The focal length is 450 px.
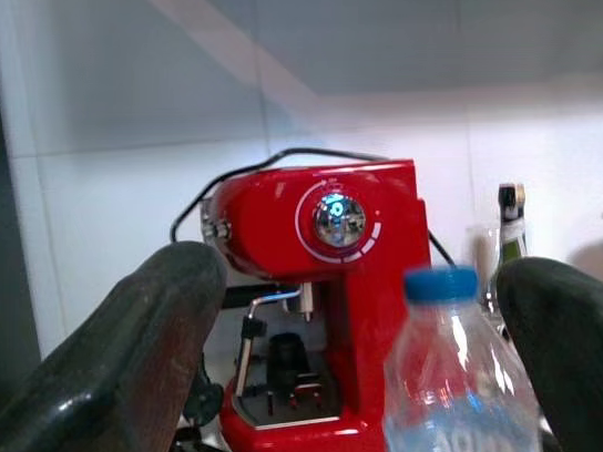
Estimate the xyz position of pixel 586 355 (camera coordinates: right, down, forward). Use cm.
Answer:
(4.4, 2.0, 6.8)

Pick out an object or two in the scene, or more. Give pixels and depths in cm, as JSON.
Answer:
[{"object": "bottle cap", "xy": [442, 284], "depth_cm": 17.4}]

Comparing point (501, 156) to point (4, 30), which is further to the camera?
point (501, 156)

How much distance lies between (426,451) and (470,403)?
0.03 m

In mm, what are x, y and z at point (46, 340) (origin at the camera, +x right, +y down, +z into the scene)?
(-315, 142, 571)

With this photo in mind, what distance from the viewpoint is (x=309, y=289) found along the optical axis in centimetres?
47.5

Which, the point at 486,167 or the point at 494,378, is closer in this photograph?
the point at 494,378

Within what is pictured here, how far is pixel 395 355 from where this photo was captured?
189mm

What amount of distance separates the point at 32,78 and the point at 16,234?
0.617 feet

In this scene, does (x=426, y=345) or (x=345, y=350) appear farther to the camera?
(x=345, y=350)

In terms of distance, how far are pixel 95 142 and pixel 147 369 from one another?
0.57m

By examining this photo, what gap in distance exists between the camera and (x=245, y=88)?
0.59 metres

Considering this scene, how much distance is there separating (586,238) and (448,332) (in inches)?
23.80

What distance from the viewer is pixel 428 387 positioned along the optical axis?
0.563ft

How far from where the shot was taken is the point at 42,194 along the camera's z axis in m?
0.56

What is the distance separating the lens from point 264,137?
0.60 metres

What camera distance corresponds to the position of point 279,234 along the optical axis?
396 millimetres

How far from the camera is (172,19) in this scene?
1.864 ft
